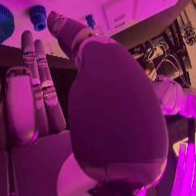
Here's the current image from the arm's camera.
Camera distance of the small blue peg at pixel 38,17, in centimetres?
9.8 centimetres

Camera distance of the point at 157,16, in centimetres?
30.6 centimetres

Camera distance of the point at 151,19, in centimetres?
31.1 centimetres

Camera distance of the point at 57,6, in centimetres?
11.3 centimetres

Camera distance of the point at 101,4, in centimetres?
15.1 centimetres

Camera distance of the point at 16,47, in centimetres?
15.4 centimetres

